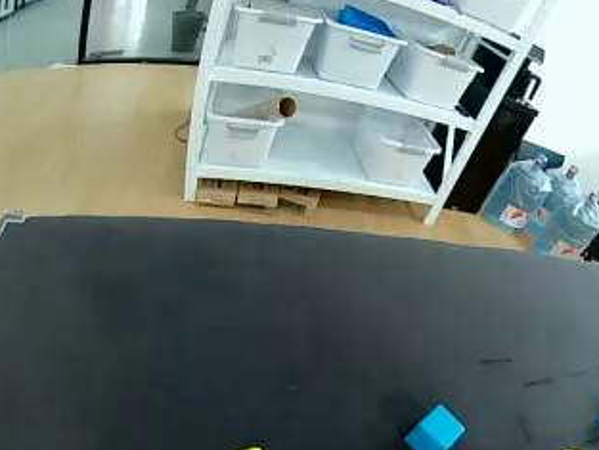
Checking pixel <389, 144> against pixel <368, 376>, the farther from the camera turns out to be pixel <389, 144>.
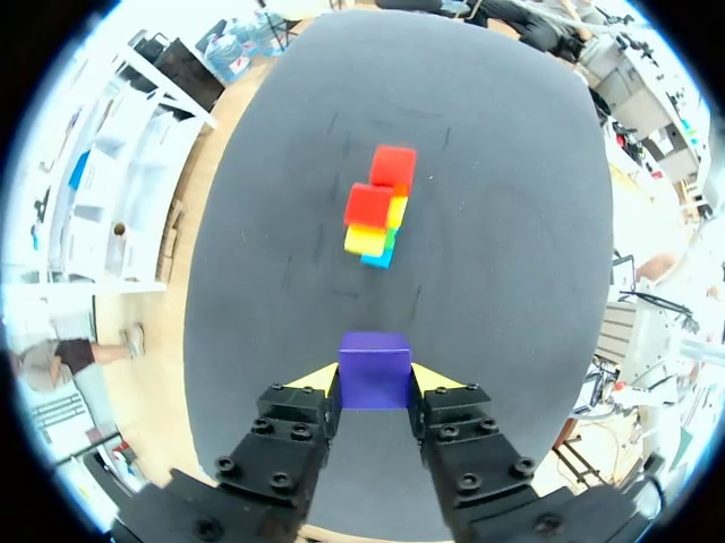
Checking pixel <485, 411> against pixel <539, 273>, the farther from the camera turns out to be pixel <539, 273>.
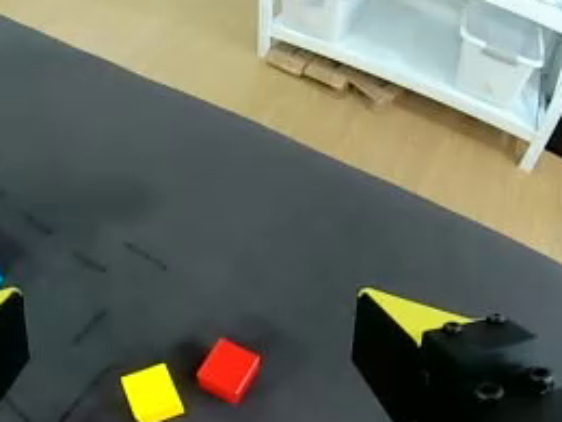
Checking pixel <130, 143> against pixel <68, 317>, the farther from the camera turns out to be pixel <130, 143>.
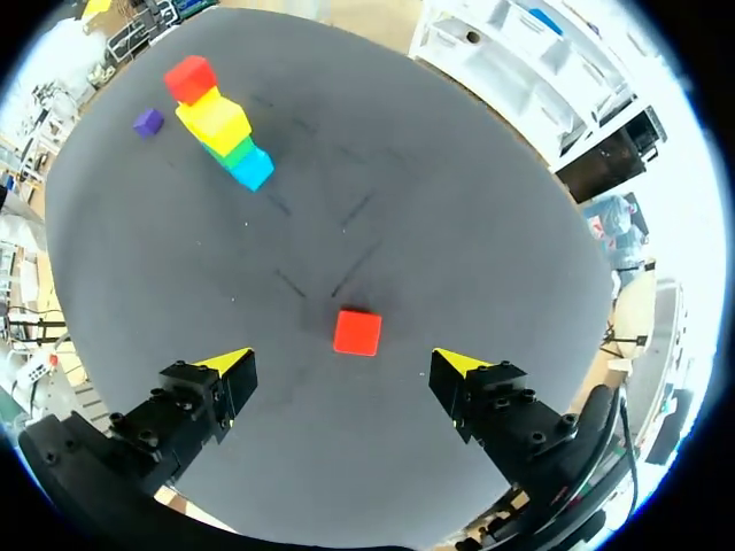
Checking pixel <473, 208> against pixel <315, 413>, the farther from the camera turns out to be pixel <473, 208>.
